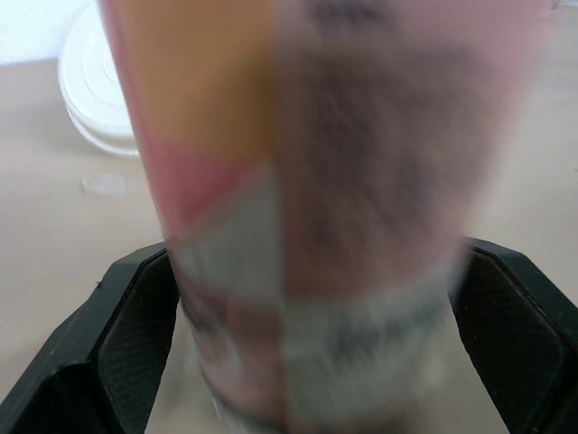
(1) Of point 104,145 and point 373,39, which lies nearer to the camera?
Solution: point 373,39
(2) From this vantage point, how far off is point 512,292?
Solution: approx. 6.7 centimetres
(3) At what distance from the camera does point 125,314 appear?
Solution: approx. 6.4 centimetres
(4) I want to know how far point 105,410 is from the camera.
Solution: approx. 5.9 centimetres
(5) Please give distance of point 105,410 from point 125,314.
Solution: approx. 1.6 centimetres
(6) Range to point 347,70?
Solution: approx. 5.9 centimetres
